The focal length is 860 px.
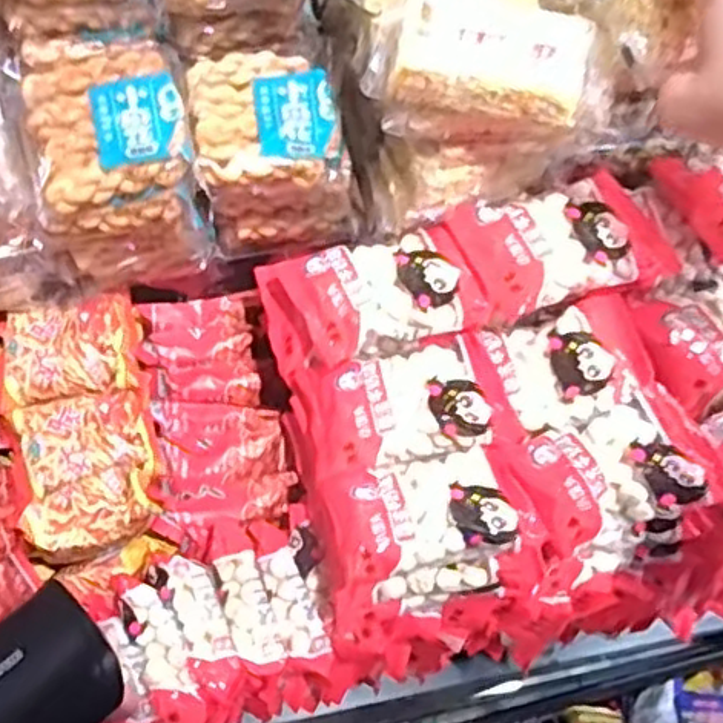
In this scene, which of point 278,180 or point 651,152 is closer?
point 278,180

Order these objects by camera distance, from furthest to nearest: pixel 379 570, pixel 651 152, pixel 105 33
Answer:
1. pixel 651 152
2. pixel 105 33
3. pixel 379 570

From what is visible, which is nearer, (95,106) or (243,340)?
(95,106)

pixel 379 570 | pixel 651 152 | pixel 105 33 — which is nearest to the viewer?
pixel 379 570

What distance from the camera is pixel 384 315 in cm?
49.6

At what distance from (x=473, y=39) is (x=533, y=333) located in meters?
0.164

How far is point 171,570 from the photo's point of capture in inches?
18.76

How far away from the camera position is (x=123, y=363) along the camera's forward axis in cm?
52.4

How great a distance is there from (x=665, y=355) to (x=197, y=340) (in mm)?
293

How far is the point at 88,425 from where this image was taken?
51.0 cm

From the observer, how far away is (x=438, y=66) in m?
0.431

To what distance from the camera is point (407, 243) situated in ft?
1.714

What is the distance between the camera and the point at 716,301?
534mm

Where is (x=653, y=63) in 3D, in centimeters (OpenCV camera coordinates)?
(13.7, -13.9, 45.5)

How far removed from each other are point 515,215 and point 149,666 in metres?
0.326

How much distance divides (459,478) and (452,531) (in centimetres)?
3.6

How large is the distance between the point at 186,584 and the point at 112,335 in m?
0.162

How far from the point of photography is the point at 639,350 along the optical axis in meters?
0.508

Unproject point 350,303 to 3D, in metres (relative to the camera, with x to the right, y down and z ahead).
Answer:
(-0.008, -0.030, 0.484)

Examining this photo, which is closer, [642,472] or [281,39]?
[642,472]

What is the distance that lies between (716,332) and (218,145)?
0.295m

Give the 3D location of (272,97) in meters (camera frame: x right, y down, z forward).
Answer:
(-0.051, -0.142, 0.495)

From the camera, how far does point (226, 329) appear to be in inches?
23.27
